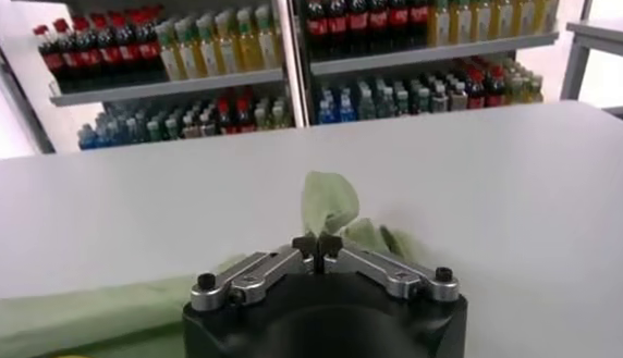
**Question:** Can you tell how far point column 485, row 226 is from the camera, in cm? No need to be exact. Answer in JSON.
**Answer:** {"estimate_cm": 32}

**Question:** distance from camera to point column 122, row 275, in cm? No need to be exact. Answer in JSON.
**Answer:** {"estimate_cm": 33}

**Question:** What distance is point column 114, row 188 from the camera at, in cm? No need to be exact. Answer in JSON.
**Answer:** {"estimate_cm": 48}

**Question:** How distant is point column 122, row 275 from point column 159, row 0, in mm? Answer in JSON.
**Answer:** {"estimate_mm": 1507}

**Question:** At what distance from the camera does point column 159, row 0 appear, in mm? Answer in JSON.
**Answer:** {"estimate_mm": 1511}

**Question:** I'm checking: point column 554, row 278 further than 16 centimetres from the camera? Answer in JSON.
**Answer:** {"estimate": true}

